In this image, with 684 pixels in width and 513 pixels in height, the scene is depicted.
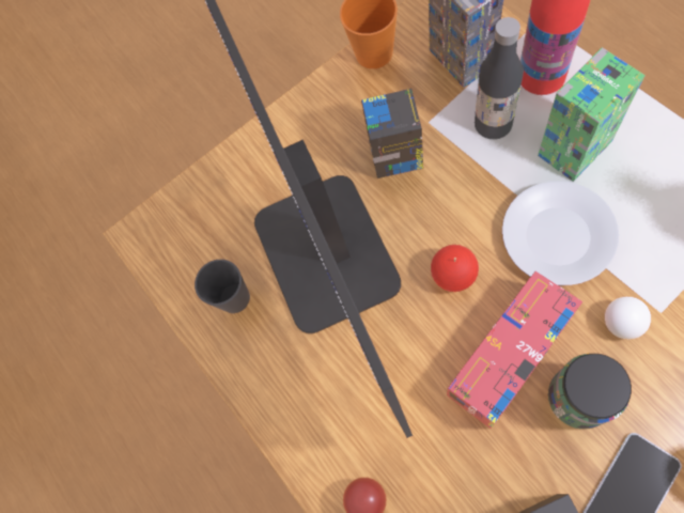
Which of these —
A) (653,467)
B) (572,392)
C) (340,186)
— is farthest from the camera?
(340,186)

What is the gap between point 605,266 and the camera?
0.929m

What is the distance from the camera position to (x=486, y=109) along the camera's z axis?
0.970 meters

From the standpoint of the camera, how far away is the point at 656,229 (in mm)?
959

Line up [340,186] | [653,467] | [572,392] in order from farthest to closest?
1. [340,186]
2. [653,467]
3. [572,392]

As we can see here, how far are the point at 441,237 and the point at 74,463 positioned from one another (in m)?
1.257

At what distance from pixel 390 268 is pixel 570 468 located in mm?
363

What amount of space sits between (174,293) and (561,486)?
0.617 m

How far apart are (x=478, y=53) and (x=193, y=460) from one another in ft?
4.003

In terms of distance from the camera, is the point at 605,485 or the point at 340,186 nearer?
the point at 605,485

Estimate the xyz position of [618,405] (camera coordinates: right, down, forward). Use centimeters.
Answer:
(32.7, 17.6, 78.5)

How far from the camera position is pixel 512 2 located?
2029 mm

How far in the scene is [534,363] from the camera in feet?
2.794

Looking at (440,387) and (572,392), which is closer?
(572,392)

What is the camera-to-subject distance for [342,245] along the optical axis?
3.094 feet

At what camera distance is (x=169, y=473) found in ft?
5.546

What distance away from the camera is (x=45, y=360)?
1840 mm

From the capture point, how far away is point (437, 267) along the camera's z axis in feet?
3.044

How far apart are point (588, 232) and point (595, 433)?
284mm

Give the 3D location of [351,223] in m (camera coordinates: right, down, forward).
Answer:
(0.014, -0.050, 1.016)

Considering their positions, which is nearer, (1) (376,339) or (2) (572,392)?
(2) (572,392)

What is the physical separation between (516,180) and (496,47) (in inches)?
8.92

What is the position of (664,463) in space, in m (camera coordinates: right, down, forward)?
(0.411, 0.264, 0.848)
